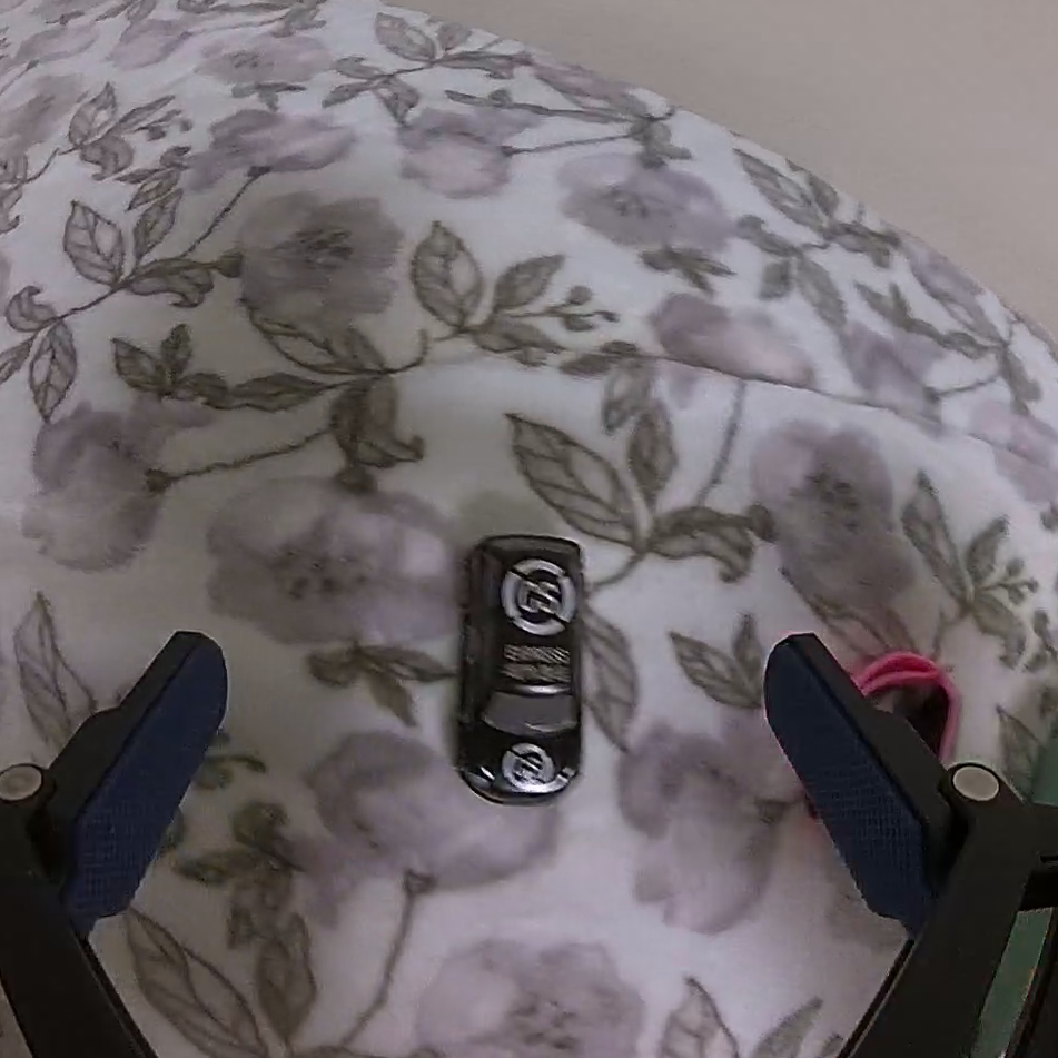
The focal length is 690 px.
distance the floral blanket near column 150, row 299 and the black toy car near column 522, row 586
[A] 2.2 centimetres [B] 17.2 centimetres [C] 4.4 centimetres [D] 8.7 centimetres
[B]
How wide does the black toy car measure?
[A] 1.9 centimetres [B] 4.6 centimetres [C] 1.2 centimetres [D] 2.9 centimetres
[D]
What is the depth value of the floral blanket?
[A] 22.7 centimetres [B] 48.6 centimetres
[A]
